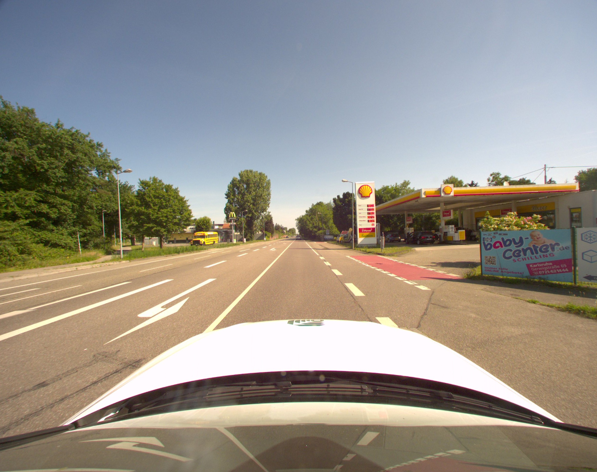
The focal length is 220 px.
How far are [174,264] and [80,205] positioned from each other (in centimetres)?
2192

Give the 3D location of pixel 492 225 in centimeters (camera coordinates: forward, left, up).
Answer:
(1017, -866, 42)

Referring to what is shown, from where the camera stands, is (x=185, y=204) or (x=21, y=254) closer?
(x=21, y=254)

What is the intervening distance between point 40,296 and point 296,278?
7397 mm

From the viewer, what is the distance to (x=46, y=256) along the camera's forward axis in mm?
16648

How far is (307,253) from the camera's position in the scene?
61.1 feet

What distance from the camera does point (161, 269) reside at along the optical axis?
445 inches

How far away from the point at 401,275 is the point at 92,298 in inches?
367

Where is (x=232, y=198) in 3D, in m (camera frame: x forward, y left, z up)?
(78.92, 24.93, 12.57)

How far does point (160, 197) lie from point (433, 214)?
47.8m

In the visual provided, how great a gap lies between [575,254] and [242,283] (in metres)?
9.21

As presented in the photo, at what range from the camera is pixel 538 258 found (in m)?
6.39

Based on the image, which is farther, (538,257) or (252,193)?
(252,193)

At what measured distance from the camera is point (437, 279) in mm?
7343

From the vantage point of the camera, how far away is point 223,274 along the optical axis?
8.70 metres

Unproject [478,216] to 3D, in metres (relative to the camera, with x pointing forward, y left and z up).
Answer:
(33.66, -26.41, 2.70)

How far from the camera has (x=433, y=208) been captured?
34877mm

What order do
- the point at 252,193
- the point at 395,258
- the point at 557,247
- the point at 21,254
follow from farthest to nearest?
the point at 252,193 > the point at 21,254 > the point at 395,258 > the point at 557,247

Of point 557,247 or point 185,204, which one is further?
point 185,204

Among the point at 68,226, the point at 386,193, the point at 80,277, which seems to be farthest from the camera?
the point at 386,193

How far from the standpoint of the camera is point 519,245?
21.9ft

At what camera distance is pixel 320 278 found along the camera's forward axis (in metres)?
7.78

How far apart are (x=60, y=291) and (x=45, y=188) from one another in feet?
91.3
